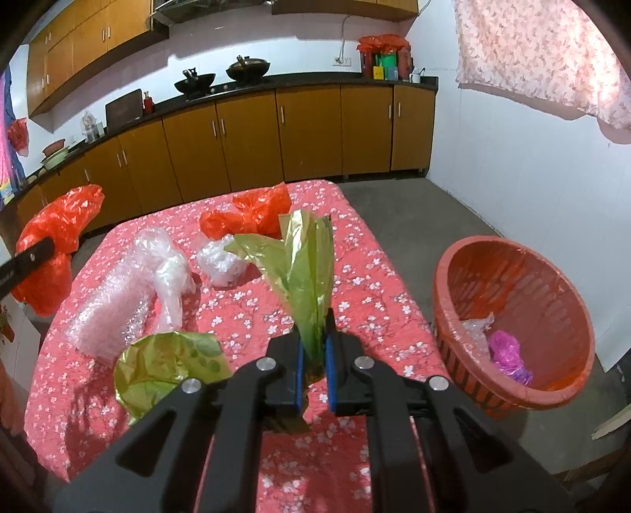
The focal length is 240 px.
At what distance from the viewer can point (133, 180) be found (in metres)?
1.31

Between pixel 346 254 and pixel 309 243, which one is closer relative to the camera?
pixel 309 243

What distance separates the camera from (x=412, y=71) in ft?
4.60

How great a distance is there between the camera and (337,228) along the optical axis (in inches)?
13.70

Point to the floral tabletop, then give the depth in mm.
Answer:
[355,253], 301 mm

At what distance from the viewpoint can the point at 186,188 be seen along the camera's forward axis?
1480 millimetres

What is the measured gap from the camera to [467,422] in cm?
4.6

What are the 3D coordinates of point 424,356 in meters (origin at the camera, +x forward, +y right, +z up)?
(0.184, 0.096, -0.086)

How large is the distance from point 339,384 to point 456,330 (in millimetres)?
183

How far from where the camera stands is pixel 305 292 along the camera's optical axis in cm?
9.6

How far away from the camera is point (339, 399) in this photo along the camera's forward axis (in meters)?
0.06

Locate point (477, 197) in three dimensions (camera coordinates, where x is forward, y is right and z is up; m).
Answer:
(1.272, 1.053, 0.394)

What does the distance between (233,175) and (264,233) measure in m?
1.38

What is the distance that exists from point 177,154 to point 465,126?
74.86 inches

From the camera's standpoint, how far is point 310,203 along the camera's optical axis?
0.41 metres

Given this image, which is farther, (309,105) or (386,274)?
(309,105)

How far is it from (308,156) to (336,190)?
3.995ft

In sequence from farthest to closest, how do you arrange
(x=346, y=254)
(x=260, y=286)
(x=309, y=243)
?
1. (x=346, y=254)
2. (x=260, y=286)
3. (x=309, y=243)

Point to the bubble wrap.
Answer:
(107, 316)
